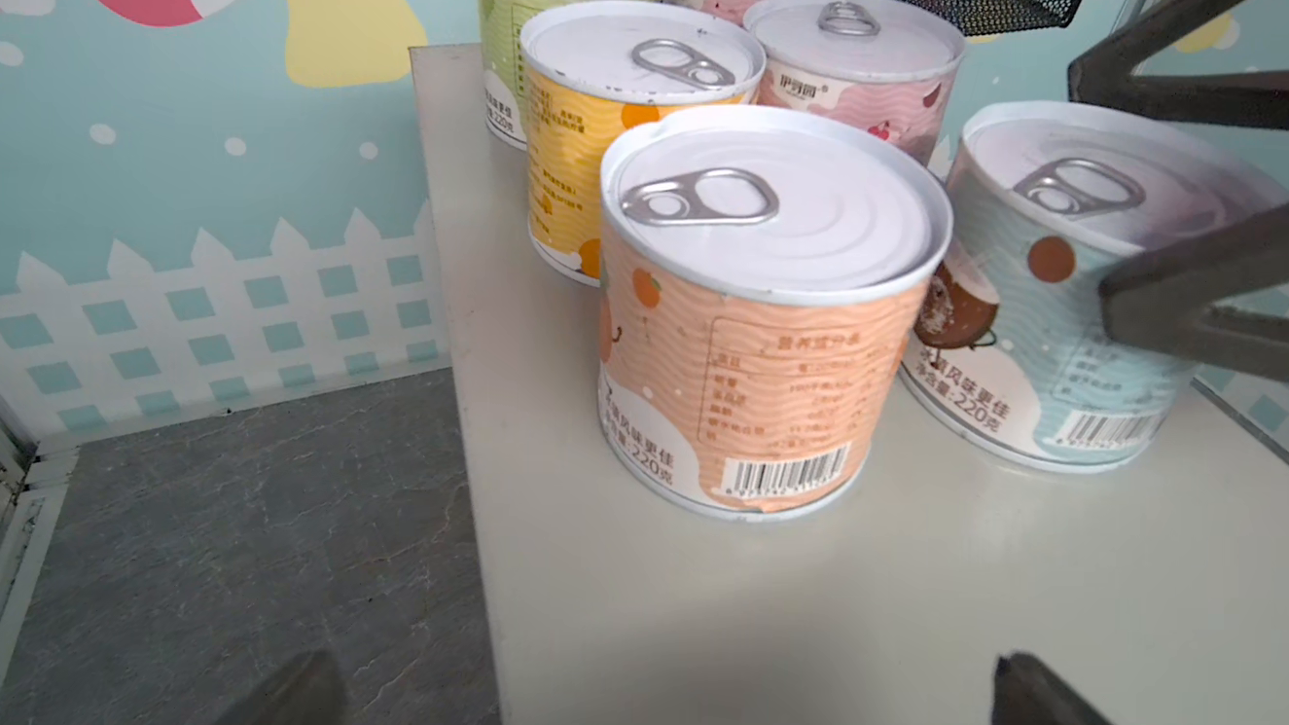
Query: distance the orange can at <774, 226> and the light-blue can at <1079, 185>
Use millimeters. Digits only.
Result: 79
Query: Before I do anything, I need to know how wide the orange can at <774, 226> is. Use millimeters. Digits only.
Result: 63
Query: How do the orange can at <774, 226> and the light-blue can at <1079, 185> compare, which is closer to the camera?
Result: orange can
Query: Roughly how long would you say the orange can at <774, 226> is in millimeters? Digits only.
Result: 95
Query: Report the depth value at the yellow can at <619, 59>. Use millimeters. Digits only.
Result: 194
